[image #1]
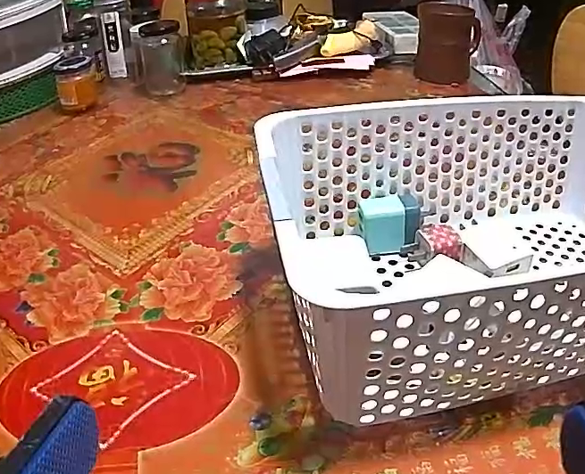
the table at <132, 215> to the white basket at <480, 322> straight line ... 386 mm
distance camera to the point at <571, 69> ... 1070 mm
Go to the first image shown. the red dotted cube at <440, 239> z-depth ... 411 mm
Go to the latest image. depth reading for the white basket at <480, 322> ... 255 mm
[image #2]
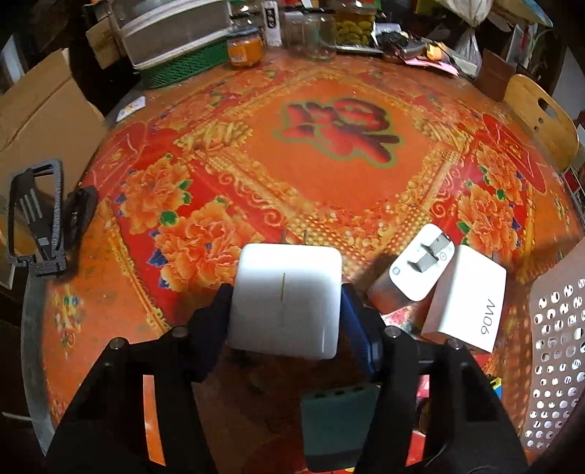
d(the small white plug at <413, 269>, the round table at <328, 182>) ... 108 mm
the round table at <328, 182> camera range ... 181 mm
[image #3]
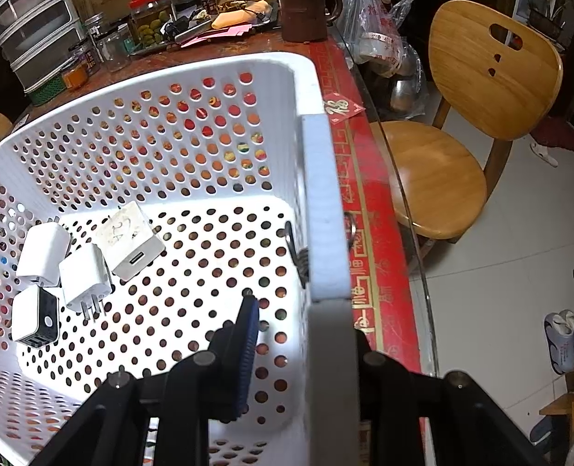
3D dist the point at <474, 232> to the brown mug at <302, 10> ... 1092 mm
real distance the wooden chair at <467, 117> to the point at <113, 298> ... 902 mm
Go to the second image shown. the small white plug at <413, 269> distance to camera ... 94 mm
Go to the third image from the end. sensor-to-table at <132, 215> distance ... 540 mm
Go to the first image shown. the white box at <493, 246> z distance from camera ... 407 mm
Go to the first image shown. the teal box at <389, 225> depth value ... 426 mm
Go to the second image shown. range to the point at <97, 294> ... 148 mm
